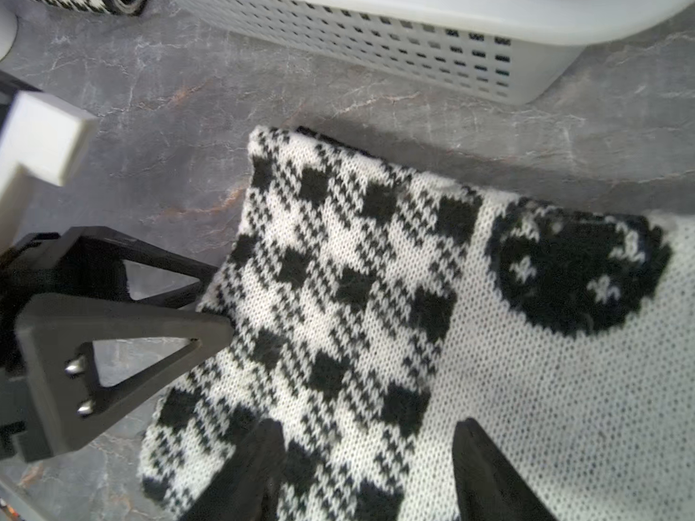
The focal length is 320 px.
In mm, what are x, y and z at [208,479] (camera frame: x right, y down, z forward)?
(-72, 106, 169)

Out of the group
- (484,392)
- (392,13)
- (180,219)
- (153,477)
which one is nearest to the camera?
(392,13)

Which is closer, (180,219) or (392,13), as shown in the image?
(392,13)

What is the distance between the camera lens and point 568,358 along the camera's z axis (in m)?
0.12

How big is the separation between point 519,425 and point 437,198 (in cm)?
9.6

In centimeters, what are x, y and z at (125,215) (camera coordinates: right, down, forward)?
(-19.3, -3.7, 28.8)

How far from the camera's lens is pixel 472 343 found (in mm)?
138

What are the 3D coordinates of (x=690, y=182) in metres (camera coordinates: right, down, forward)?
(0.176, -0.037, 0.155)

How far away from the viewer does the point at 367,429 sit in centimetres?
14.8

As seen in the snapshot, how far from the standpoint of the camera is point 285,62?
0.826 ft

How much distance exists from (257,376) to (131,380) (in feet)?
0.18

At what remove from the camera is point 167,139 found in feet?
0.93

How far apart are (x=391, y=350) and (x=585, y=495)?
87 mm

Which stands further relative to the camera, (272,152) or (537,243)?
(272,152)

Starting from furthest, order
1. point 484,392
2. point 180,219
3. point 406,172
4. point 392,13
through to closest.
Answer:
1. point 180,219
2. point 406,172
3. point 484,392
4. point 392,13

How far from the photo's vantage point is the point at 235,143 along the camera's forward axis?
0.844 feet

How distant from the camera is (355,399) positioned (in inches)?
6.01

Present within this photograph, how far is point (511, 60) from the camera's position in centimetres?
13.5

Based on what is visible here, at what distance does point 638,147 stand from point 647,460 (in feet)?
0.47

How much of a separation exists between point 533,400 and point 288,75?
9.99 inches

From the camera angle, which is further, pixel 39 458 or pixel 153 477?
pixel 153 477

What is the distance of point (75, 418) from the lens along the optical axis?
137 mm

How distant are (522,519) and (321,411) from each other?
0.11 meters
